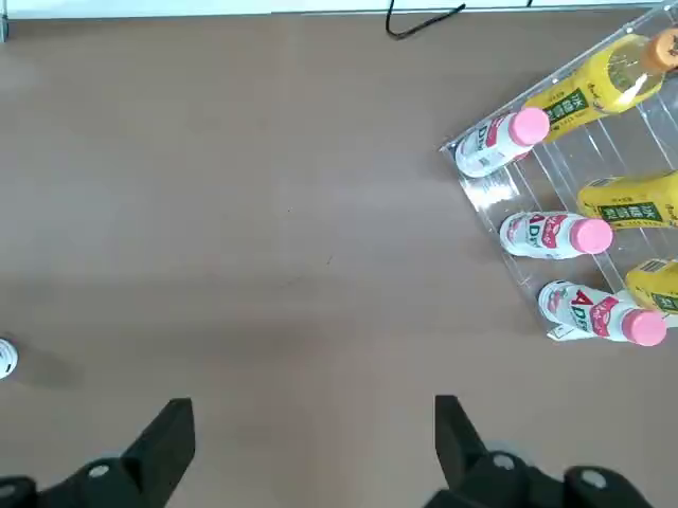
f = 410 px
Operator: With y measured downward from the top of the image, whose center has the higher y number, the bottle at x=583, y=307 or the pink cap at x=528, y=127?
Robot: the bottle
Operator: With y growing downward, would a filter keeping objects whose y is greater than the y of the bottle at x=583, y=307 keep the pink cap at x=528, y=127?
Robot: no
